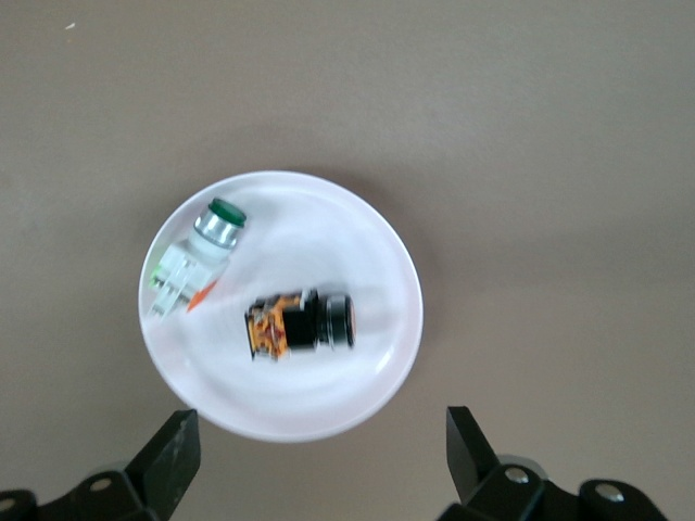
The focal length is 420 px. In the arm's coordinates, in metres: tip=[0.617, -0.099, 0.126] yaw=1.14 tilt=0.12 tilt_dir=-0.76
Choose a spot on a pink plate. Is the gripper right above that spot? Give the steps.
Pink plate: pixel (326, 234)
Spot straight below the gripper: (337, 320)
Error right in the picture ≈ -0.008 m
Error up in the picture ≈ 0.050 m
Picture right, in the arm's axes = (cos(yaw), sin(yaw)) = (cos(1.14), sin(1.14)) = (0.418, 0.909)
Picture up, in the arm's axes = (-sin(yaw), cos(yaw)) = (-0.909, 0.418)
Move = error right × picture right + error up × picture up = -0.008 × (0.418, 0.909) + 0.050 × (-0.909, 0.418) = (-0.049, 0.014) m
Target = tip + move = (0.617, -0.099) + (-0.049, 0.014) = (0.568, -0.085) m
Distance to move = √((-0.049)² + 0.014²) = 0.051 m
Lined up (within 0.02 m)? 0.051 ≥ 0.02, so no
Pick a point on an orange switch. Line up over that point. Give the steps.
Orange switch: pixel (300, 325)
Spot straight below the gripper: (337, 320)
Error right in the picture ≈ -0.023 m
Error up in the picture ≈ -0.002 m
Picture right, in the arm's axes = (cos(yaw), sin(yaw)) = (cos(1.14), sin(1.14)) = (0.418, 0.909)
Picture up, in the arm's axes = (-sin(yaw), cos(yaw)) = (-0.909, 0.418)
Move = error right × picture right + error up × picture up = -0.023 × (0.418, 0.909) + (-0.002) × (-0.909, 0.418) = (-0.008, -0.022) m
Target = tip + move = (0.617, -0.099) + (-0.008, -0.022) = (0.609, -0.121) m
Distance to move = √((-0.008)² + (-0.022)²) = 0.023 m
Lined up before moving (within 0.02 m)? 0.023 ≥ 0.02, so no
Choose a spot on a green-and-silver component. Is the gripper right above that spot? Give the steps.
Green-and-silver component: pixel (197, 258)
Spot straight below the gripper: (337, 320)
Error right in the picture ≈ -0.083 m
Error up in the picture ≈ 0.042 m
Picture right, in the arm's axes = (cos(yaw), sin(yaw)) = (cos(1.14), sin(1.14)) = (0.418, 0.909)
Picture up, in the arm's axes = (-sin(yaw), cos(yaw)) = (-0.909, 0.418)
Move = error right × picture right + error up × picture up = -0.083 × (0.418, 0.909) + 0.042 × (-0.909, 0.418) = (-0.073, -0.058) m
Target = tip + move = (0.617, -0.099) + (-0.073, -0.058) = (0.544, -0.157) m
Distance to move = √((-0.073)² + (-0.058)²) = 0.093 m
Lined up (within 0.02 m)? 0.093 ≥ 0.02, so no
